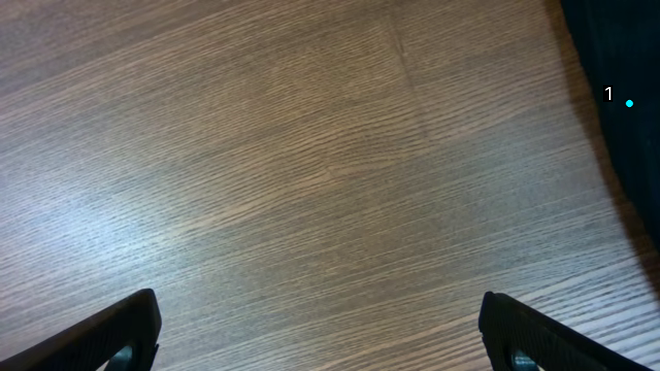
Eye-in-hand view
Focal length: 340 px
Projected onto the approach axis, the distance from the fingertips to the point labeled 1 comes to 0.153 m.
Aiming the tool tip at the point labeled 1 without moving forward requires 0.200 m to the right and 0.028 m up.
